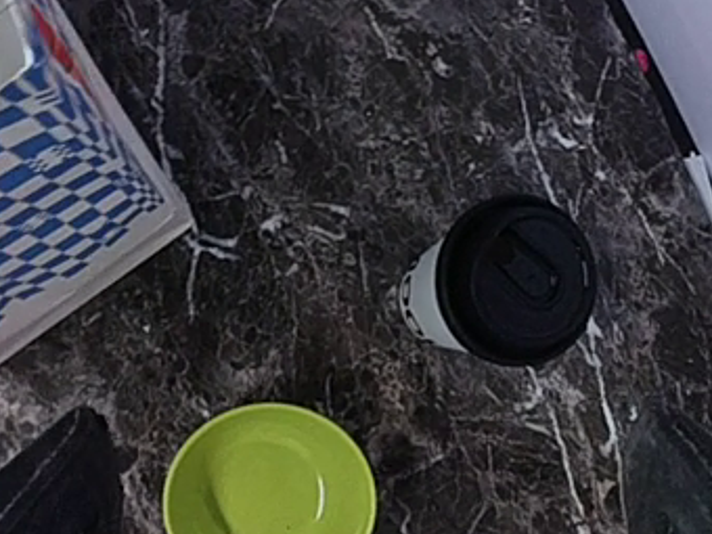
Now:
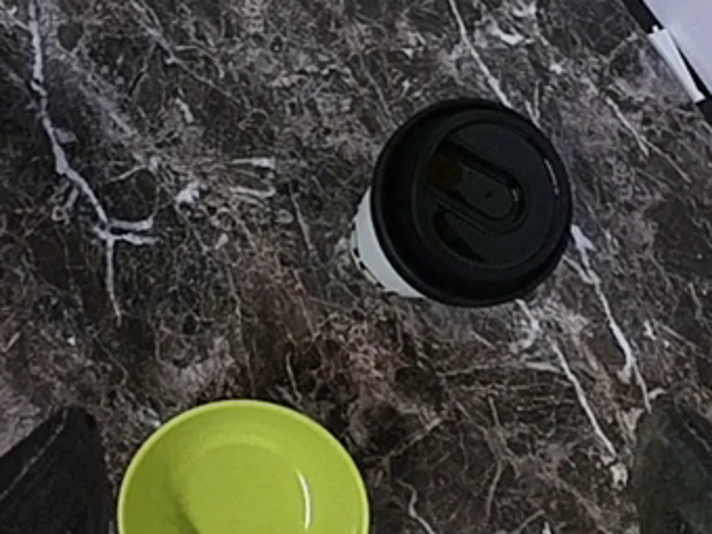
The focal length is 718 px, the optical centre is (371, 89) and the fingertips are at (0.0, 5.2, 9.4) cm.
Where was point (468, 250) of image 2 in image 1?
[506, 318]
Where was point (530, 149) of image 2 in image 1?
[572, 247]
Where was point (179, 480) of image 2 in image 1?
[215, 464]
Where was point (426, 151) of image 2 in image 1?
[491, 233]
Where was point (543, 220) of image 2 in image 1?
[570, 306]
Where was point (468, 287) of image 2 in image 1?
[501, 348]
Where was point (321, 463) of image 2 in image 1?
[341, 471]
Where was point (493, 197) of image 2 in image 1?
[534, 279]
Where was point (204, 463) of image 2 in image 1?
[239, 454]
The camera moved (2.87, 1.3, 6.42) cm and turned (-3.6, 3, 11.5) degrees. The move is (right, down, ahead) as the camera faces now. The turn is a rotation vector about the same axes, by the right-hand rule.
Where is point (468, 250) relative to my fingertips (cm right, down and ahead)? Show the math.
Same point in image 1: (506, 318)
Lens distortion: too large to triangulate
Depth ~ 27.4 cm
Right of the camera ~ 3.8 cm
Down from the camera ~ 6.3 cm
From the fingertips = (right, down, depth) - fingertips = (3.8, 6.3, 27.4) - (0.0, 5.2, 9.4) = (3.8, 1.1, 18.0) cm
Between the fingers? no
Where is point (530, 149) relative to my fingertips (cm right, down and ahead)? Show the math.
Same point in image 1: (572, 247)
Lens distortion: too large to triangulate
Depth ~ 29.5 cm
Right of the camera ~ 6.7 cm
Down from the camera ~ 2.5 cm
From the fingertips = (right, down, depth) - fingertips = (6.7, 2.5, 29.5) - (0.0, 5.2, 9.4) = (6.7, -2.7, 20.1) cm
Between the fingers? no
